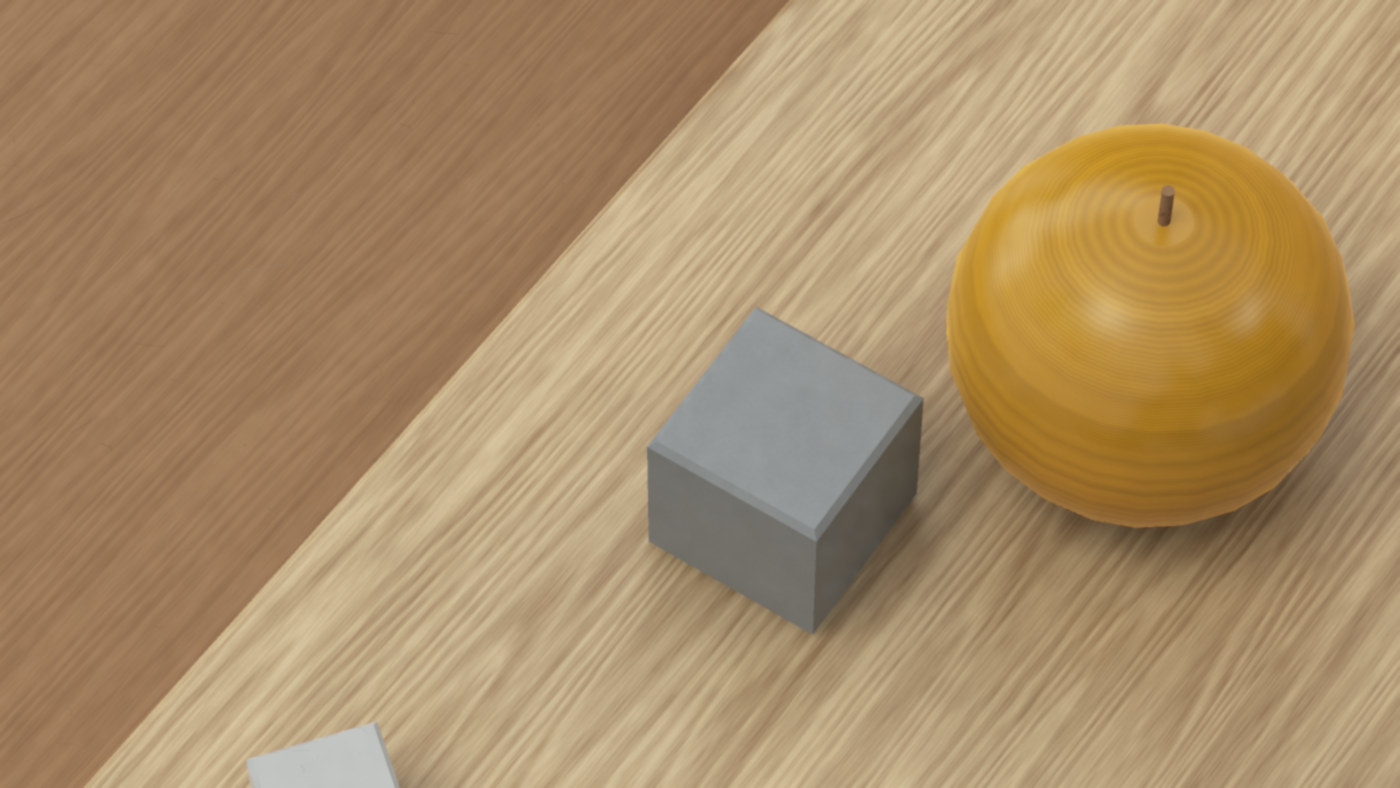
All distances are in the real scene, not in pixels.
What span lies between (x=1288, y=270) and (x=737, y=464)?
111 mm

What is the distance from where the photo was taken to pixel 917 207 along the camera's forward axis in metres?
1.023

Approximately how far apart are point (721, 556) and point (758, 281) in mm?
74

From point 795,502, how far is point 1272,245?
10.3 cm

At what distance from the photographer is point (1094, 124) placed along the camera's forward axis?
1.034 m

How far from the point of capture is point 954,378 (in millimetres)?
962

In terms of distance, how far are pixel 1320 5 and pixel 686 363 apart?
0.163 m

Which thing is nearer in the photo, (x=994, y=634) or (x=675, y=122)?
(x=994, y=634)

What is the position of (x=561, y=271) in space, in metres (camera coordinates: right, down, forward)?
(-0.029, -0.025, 1.014)

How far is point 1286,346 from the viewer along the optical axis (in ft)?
3.059

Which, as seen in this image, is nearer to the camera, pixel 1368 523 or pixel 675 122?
pixel 1368 523

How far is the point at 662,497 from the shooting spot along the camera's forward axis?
0.960 m

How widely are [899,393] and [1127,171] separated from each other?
6.2 centimetres

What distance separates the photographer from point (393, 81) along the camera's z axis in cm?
193.3

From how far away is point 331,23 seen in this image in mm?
1948

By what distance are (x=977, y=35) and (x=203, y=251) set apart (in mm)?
880

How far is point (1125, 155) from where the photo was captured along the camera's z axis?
3.100 ft

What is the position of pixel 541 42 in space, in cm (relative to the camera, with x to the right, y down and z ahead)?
(-6.3, -13.9, 194.3)

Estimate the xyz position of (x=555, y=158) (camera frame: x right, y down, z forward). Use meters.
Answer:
(-0.056, -0.092, 1.913)

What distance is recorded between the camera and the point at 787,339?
3.148 feet

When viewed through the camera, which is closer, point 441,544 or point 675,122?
point 441,544
